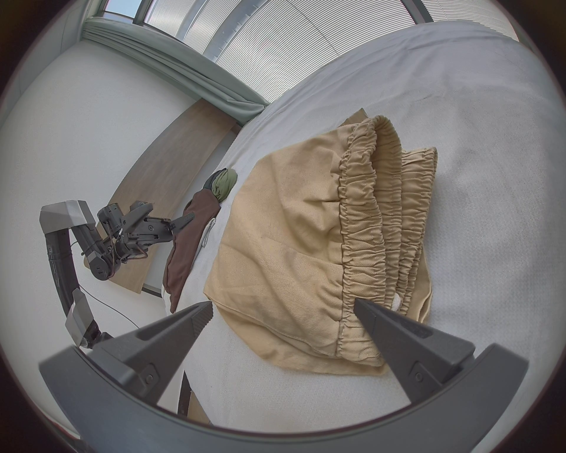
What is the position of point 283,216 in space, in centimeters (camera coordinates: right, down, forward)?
(0.1, -1.0, 13.8)

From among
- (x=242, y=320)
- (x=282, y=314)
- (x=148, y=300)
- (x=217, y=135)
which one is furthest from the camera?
(x=217, y=135)

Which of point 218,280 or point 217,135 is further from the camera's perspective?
point 217,135

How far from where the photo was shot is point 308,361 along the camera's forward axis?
89 mm

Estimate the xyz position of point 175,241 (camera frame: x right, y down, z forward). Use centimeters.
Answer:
(-37.8, 5.3, 47.6)

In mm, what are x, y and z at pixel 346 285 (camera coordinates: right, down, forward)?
(40, 37, 88)

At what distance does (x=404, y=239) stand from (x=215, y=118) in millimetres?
1478

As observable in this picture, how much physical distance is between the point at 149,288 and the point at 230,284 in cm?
93.0

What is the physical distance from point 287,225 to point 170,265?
516 mm

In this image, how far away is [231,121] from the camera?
114.7 centimetres

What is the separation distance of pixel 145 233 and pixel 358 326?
0.333 meters

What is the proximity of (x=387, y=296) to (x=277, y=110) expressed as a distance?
2.523 feet

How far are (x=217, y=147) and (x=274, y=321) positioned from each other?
1282 millimetres

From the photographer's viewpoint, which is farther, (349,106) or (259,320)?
(349,106)

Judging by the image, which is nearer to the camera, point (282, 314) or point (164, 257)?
point (282, 314)

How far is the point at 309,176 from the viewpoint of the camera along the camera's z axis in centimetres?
13.1

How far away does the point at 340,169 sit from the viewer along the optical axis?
0.299 ft

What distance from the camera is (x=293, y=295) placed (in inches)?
3.85

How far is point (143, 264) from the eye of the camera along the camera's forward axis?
2.167 feet

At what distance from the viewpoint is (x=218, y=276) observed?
0.551 ft

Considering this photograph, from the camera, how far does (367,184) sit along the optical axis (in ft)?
0.259

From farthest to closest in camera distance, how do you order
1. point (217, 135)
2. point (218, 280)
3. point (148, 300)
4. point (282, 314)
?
point (217, 135) → point (148, 300) → point (218, 280) → point (282, 314)

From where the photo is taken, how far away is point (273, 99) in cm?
100.7
